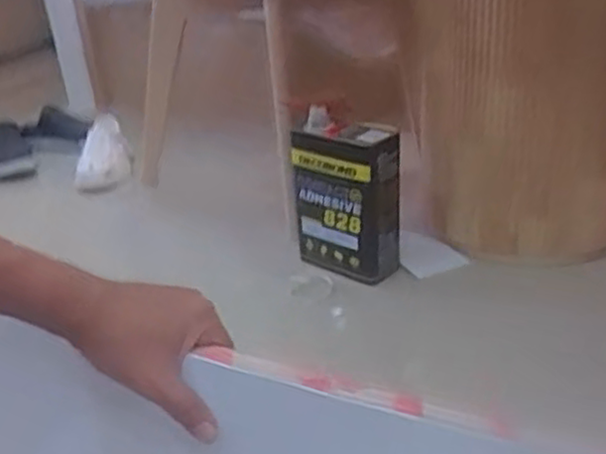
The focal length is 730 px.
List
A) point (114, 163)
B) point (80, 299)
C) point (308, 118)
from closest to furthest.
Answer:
point (80, 299) < point (308, 118) < point (114, 163)

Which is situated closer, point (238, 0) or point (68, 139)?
point (238, 0)

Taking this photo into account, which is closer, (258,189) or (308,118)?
(308,118)

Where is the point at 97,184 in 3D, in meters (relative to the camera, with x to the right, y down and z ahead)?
(-0.433, -0.088, 1.552)

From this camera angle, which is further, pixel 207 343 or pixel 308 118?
pixel 308 118

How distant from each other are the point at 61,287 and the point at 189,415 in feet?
0.389

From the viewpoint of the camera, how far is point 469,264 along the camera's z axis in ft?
3.915

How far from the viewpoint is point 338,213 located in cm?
115.3

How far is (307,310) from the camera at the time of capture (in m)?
1.201

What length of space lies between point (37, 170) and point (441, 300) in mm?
1030

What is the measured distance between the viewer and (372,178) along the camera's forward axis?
1084 millimetres

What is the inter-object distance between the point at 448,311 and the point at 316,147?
0.341m

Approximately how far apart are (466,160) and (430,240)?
0.482 feet

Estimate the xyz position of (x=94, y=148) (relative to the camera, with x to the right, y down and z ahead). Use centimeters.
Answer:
(-46.9, -17.6, 166.0)

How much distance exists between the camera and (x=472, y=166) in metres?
1.188

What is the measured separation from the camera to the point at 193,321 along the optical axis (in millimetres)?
492

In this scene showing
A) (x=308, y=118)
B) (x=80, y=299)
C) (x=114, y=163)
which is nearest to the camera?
(x=80, y=299)

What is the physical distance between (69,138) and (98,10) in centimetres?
30.6

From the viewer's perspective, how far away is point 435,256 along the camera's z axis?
1.218 m

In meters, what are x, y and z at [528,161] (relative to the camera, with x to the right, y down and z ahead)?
(0.353, -0.102, 1.151)

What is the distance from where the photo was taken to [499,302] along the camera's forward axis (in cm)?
116.3

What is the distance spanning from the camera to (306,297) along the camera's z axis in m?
1.187

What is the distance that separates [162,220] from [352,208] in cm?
61.8
